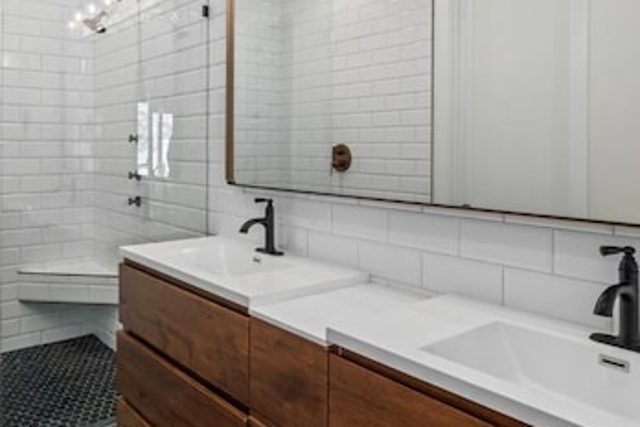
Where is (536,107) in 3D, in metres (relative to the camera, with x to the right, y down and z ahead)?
(0.51, -0.26, 1.37)

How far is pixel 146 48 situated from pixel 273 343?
6.21 ft

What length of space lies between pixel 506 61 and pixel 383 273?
2.34ft

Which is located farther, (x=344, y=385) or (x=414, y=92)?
(x=414, y=92)

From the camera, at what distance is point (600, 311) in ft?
3.73

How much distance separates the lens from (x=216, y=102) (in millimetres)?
2436

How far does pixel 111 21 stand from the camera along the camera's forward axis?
2757 millimetres

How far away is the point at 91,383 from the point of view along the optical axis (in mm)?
2797

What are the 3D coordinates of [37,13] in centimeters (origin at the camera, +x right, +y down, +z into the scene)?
(-130, -92, 244)

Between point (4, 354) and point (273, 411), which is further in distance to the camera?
point (4, 354)

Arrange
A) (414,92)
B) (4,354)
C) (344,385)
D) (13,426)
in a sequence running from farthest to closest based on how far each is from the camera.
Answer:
(4,354) > (13,426) > (414,92) > (344,385)

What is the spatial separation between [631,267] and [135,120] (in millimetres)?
2269

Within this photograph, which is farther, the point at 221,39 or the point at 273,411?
the point at 221,39

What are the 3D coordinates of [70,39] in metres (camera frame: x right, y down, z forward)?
(-1.30, -0.91, 2.78)

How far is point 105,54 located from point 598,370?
8.36ft

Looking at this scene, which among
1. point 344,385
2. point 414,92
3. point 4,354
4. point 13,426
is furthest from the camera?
point 4,354

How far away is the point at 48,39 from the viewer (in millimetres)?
2764

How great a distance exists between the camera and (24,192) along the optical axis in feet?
8.30

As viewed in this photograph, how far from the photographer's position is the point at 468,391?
101cm

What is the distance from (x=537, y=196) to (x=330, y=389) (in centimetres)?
65

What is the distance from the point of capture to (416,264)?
5.48 feet

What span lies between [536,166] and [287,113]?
0.99 m

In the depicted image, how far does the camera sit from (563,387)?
125cm
